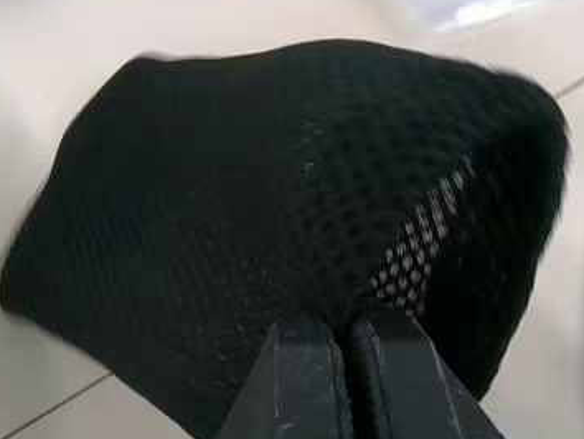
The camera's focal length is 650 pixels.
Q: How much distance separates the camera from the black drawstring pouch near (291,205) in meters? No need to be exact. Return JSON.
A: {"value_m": 0.11}
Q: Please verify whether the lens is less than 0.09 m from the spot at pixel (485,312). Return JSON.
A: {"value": false}
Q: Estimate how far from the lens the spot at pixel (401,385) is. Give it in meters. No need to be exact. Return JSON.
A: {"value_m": 0.07}
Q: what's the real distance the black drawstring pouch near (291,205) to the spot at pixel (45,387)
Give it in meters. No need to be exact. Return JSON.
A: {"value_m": 0.12}
